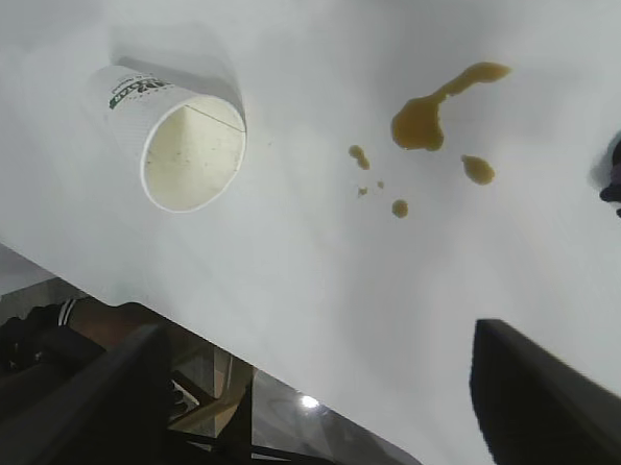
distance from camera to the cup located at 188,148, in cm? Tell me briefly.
Approximately 42.9 centimetres.
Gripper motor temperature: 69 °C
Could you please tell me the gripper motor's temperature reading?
It's 69 °C.
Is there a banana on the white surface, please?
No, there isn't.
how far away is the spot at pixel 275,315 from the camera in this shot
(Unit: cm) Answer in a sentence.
Its depth is about 41.9 centimetres.
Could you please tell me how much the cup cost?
I'm sorry, but I can't tell the cup's price from a photo.
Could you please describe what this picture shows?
A white cup lies on its side on a white surface near several brown spots of what looks like spilled liquid, with dark gripper fingers at the bottom edge and part of a dark object at the right edge.
